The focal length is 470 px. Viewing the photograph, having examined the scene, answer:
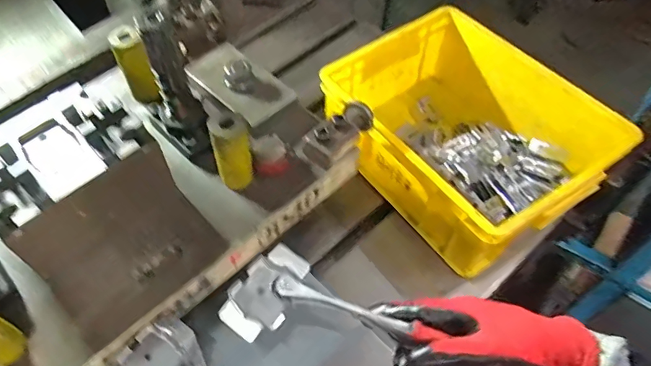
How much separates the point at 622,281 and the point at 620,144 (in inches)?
17.22

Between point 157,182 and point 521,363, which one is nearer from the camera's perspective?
point 521,363

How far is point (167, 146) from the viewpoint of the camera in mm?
594

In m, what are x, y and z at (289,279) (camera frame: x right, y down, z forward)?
(-0.035, 0.089, 0.425)

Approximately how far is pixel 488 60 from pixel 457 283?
357 millimetres

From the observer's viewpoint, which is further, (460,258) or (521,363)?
(460,258)

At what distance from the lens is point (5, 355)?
416 millimetres

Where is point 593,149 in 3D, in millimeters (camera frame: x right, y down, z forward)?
(368, -44, 706)

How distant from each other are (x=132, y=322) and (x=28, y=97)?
0.53 meters

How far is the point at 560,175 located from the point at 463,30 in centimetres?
27.0

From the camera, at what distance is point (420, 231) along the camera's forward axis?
682 mm

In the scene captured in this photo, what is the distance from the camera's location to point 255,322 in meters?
0.41

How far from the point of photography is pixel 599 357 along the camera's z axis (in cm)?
37.7

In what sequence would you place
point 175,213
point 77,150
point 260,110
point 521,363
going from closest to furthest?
point 521,363 < point 77,150 < point 175,213 < point 260,110

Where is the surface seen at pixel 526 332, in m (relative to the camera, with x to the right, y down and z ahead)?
(0.161, 0.123, 0.397)

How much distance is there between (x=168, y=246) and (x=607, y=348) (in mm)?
420

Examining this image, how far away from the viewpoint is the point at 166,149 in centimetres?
59.2

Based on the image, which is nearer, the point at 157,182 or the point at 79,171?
the point at 79,171

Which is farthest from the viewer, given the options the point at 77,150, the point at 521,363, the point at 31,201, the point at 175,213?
the point at 175,213

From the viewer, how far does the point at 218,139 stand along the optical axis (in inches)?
19.43

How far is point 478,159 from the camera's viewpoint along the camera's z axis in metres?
0.67

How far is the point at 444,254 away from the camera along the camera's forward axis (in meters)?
0.66

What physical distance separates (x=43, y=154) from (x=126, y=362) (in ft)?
0.78
